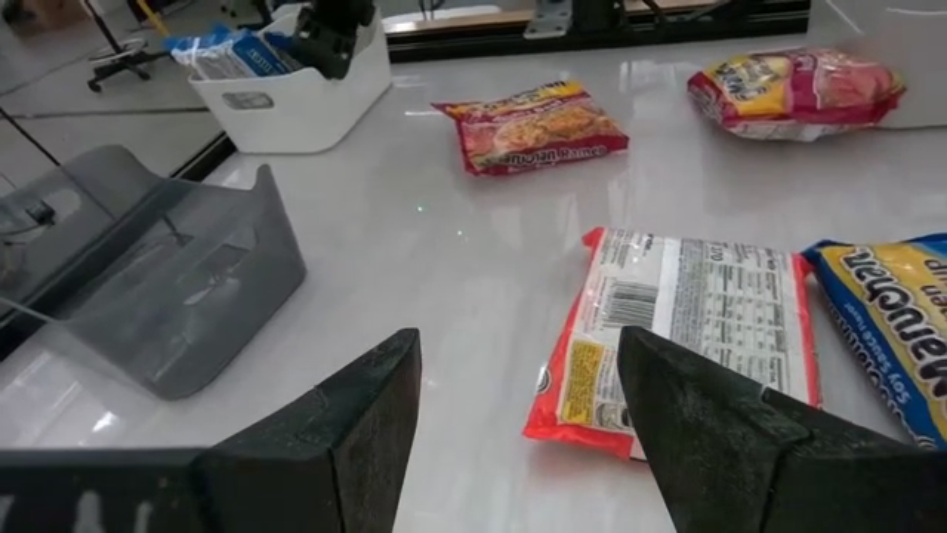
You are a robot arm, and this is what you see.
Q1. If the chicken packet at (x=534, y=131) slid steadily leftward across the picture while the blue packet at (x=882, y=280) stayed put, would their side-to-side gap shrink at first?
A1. no

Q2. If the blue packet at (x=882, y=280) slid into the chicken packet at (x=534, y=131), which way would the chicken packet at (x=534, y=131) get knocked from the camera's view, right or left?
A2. left

